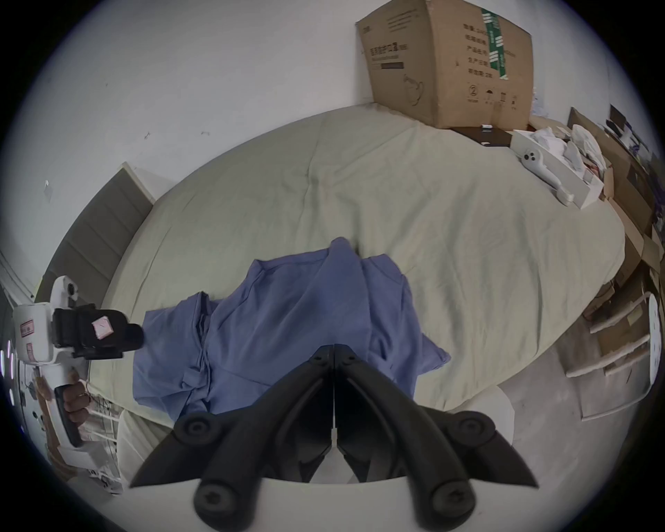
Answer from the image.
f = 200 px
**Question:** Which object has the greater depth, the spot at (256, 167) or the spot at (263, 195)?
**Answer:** Probably the spot at (256, 167).

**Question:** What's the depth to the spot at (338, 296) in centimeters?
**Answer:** Depth: 18.8 centimetres.

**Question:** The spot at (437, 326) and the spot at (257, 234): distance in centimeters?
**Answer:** It's about 30.9 centimetres.

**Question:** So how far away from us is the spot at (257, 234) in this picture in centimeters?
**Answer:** The camera is 33.0 centimetres from the spot at (257, 234).

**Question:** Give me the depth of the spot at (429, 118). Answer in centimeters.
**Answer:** The spot at (429, 118) sits about 47.1 centimetres away.

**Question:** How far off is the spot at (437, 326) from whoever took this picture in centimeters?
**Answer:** Close to 17.9 centimetres.

